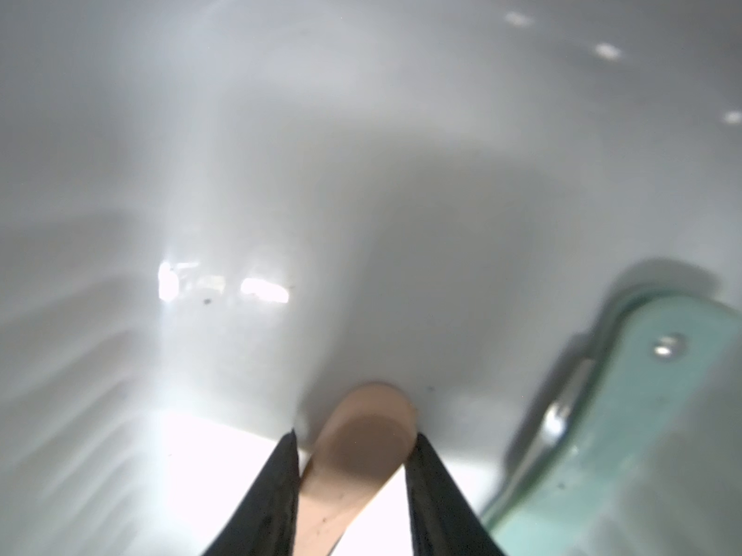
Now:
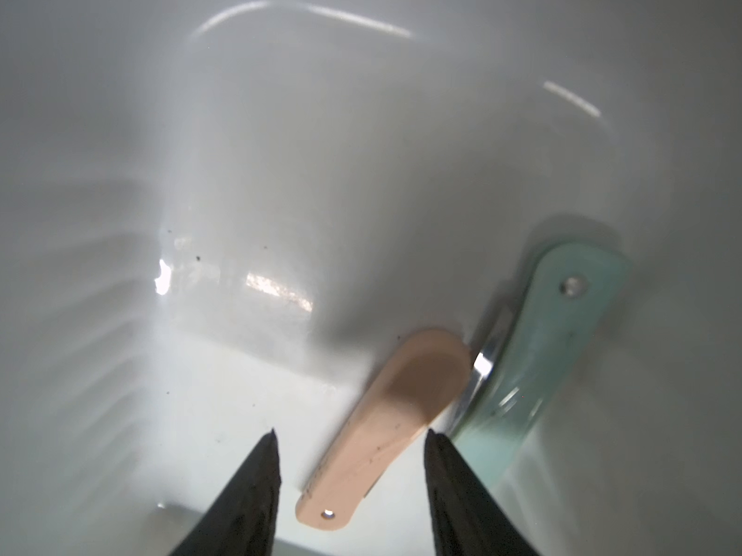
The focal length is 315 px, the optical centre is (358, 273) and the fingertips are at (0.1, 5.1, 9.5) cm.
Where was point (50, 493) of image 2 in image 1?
out of view
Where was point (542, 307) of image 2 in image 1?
[629, 370]
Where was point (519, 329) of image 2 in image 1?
[603, 395]
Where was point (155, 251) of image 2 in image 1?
[151, 291]
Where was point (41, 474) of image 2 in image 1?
out of view
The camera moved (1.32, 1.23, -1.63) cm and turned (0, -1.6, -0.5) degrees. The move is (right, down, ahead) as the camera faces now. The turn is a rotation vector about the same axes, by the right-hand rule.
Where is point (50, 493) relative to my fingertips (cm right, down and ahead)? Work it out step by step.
Match in image 1: out of view, so can't triangulate
Depth: about 9.6 cm
Right of the camera: about -9.5 cm
Down from the camera: about 6.3 cm
Offset = (right, down, depth) - fingertips = (-9.5, 6.3, 9.6) - (0.1, 5.1, 9.5) = (-9.6, 1.2, 0.1) cm
Would the fingertips close on that exact spot? no
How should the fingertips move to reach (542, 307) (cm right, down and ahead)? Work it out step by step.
Match in image 1: (629, 370)
Lens distortion: small
Without the rotation = (629, 370) rotated by (0, 1.6, 0.5) degrees = (644, 375)
Disparity in x = 644 - 542 = 102 px
Pixels from centre = 644 - 358 = 286 px
Depth = (focal length * move right - pixels from centre * move ahead) / disparity = (315 * 1.32 - 286 * (-1.63)) / 102 = (415.8 - (-466.18)) / 102 = 881.98 / 102 = 8.6 cm
Right of the camera = (x - centre x) * depth / focal length = (542 - 358) * 8.6 / 315 = 5.0 cm
Down from the camera = (y - centre y) * depth / focal length = (307 - 273) * 8.6 / 315 = 0.9 cm
Offset = (right, down, depth) - fingertips = (5.0, 0.9, 8.6) - (0.1, 5.1, 9.5) = (4.9, -4.2, -0.9) cm
Would the fingertips close on that exact spot? no
